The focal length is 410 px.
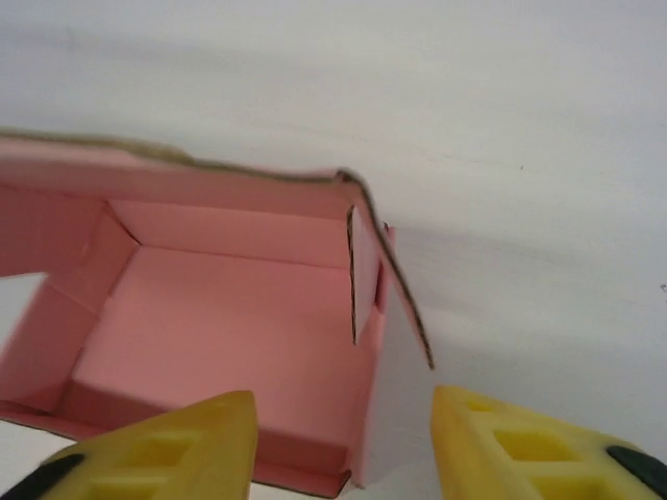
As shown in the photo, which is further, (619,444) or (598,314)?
(598,314)

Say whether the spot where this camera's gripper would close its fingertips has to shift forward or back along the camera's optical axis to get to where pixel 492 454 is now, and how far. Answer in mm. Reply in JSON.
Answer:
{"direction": "back", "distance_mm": 31}

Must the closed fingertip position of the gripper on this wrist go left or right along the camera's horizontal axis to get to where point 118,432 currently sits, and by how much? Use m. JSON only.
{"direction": "left", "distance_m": 0.040}

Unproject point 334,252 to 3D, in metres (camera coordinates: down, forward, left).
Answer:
(0.001, 0.199, 0.001)

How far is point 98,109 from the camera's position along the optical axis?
11.98 inches

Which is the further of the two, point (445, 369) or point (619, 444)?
point (445, 369)

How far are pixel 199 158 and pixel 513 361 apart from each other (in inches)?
8.61

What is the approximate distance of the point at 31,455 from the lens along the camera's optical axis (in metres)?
0.18

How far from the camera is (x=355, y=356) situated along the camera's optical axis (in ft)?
0.61

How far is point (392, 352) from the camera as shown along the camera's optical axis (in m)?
0.19

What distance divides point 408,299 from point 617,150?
6.40 inches

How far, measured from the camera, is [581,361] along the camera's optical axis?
17.8 centimetres

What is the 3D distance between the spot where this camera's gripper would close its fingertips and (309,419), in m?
0.09

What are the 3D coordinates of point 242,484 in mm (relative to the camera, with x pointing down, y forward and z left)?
(48, 83, 19)

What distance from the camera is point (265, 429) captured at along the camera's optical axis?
0.17 metres

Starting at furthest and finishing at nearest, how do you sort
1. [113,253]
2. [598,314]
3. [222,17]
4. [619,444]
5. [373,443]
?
1. [222,17]
2. [113,253]
3. [598,314]
4. [373,443]
5. [619,444]

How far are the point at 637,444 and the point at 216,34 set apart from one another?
0.39m

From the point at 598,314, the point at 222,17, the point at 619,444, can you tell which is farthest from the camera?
the point at 222,17

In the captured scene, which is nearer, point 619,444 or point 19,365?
point 619,444

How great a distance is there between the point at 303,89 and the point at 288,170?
8.3cm

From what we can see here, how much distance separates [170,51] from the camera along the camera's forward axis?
33.8cm

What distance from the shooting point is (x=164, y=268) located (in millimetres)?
223

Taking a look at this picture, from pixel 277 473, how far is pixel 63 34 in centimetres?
41.9

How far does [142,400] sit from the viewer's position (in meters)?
0.19

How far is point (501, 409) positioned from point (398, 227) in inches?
6.01

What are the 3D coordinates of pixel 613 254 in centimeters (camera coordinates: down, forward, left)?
(0.3, 20.4, -14.0)

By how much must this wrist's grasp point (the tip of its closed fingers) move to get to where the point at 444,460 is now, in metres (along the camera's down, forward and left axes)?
(0.009, -0.008, -0.022)
